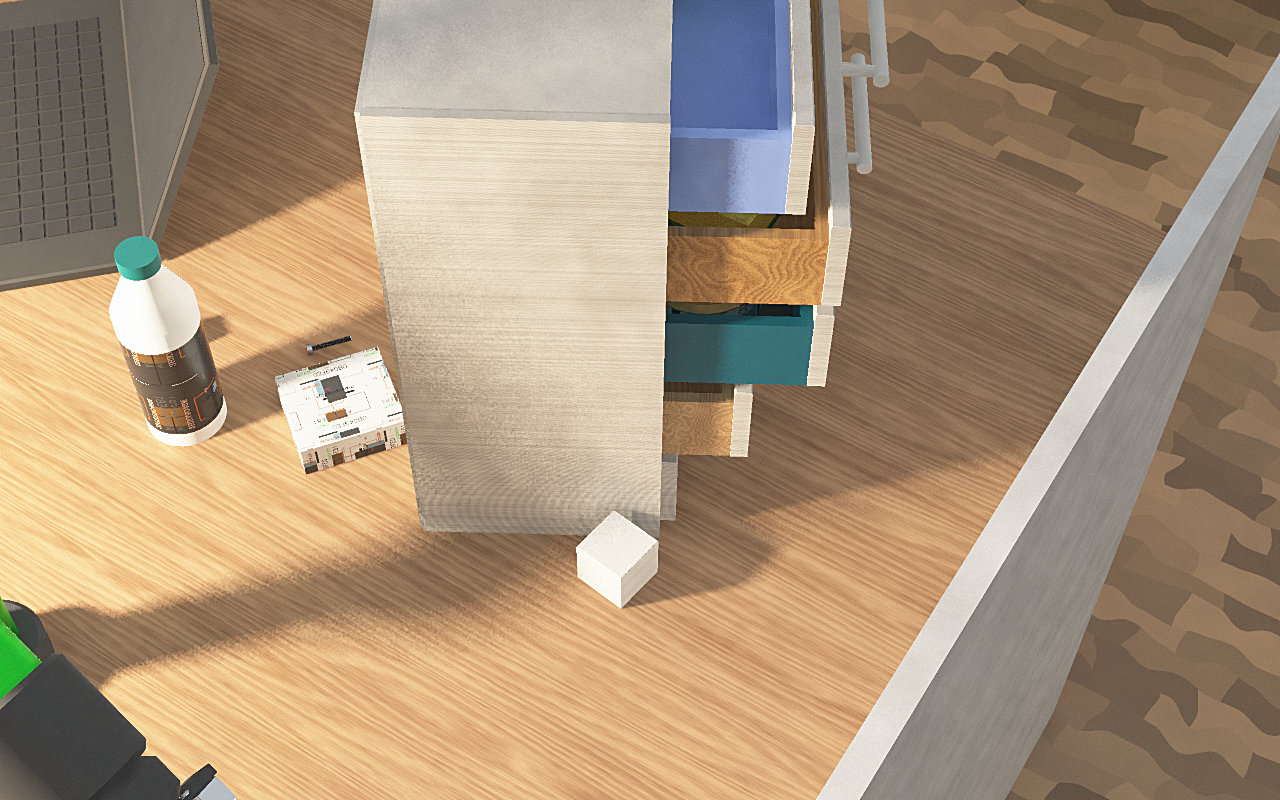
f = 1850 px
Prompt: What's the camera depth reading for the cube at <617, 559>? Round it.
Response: 130 cm or so.

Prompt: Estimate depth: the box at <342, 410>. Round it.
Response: I'd say 139 cm.

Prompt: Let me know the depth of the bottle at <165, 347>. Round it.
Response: Close to 131 cm.

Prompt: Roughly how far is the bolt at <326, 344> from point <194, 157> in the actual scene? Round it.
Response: Approximately 25 cm.

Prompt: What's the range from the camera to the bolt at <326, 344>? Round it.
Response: Roughly 146 cm.

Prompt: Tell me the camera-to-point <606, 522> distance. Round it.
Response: The depth is 131 cm.

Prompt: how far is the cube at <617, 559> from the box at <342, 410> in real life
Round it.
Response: Around 25 cm, point to point.

